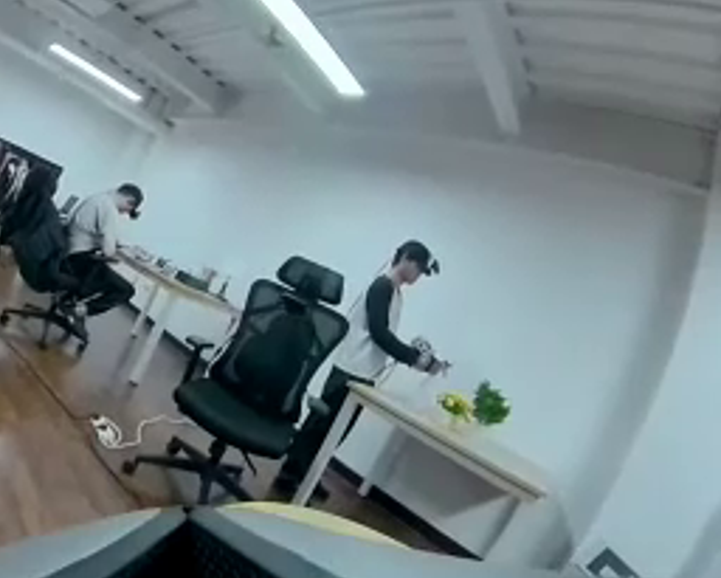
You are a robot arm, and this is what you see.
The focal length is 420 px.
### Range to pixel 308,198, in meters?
~3.778 m

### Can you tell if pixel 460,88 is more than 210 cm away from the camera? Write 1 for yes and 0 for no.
1

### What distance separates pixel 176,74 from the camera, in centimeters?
~407.8 cm

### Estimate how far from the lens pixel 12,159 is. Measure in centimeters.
~407.0 cm

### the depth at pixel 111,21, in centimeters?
~330.7 cm

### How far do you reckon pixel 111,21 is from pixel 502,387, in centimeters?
~461.0 cm

